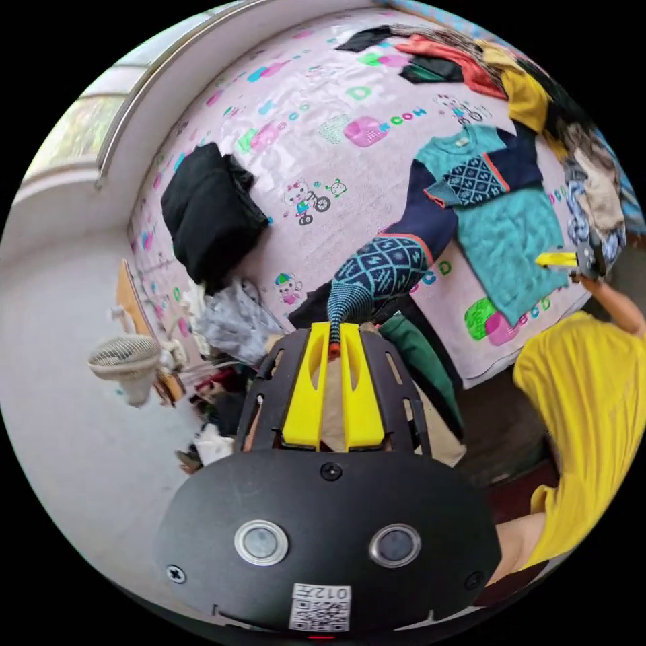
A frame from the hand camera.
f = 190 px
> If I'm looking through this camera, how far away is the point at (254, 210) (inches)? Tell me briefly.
Looks like 20.8 inches.
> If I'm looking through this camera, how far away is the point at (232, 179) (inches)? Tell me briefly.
Looks like 19.4 inches.
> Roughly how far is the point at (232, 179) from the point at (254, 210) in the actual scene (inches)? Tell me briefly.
Just about 6.6 inches.
